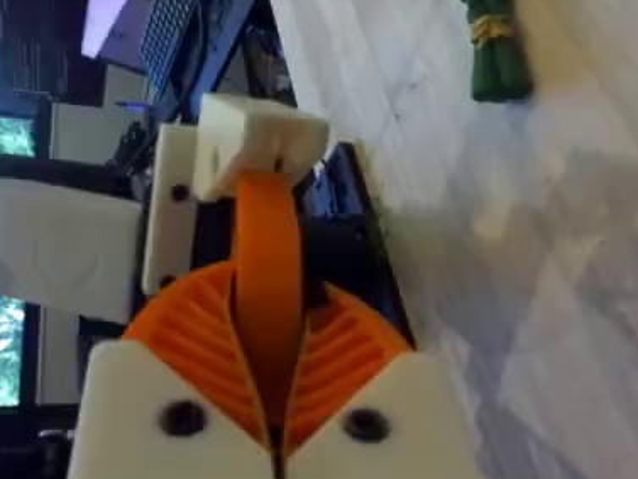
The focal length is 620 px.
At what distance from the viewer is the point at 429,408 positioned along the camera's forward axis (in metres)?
0.157

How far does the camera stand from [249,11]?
2.698ft

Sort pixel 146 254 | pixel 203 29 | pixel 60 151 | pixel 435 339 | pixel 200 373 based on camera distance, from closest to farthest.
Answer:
1. pixel 200 373
2. pixel 146 254
3. pixel 435 339
4. pixel 203 29
5. pixel 60 151

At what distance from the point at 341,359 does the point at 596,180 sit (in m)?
0.185

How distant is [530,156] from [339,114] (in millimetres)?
246

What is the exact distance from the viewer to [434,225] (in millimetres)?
412

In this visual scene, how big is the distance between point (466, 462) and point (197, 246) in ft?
0.490

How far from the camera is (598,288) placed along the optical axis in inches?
11.49

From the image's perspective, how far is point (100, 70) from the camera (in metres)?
2.228

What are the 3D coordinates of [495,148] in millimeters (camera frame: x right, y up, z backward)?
(99, 52, -363)

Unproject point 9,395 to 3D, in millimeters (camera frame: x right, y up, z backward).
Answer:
(-1467, -739, -2802)

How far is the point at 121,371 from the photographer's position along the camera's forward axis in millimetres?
156

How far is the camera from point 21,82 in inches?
84.06

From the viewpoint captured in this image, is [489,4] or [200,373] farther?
[489,4]

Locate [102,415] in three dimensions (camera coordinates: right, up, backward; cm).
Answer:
(-5.2, -4.2, -14.2)

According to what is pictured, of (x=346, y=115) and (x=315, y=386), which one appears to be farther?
(x=346, y=115)

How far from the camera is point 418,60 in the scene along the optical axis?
1.456 feet

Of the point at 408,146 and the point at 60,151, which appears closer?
the point at 408,146

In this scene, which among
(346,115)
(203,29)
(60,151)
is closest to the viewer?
(346,115)

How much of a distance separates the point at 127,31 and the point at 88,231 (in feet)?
5.821

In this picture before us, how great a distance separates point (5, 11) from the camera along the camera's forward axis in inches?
73.76

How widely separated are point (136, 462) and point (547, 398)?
0.239m

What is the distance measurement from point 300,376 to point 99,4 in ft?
6.260
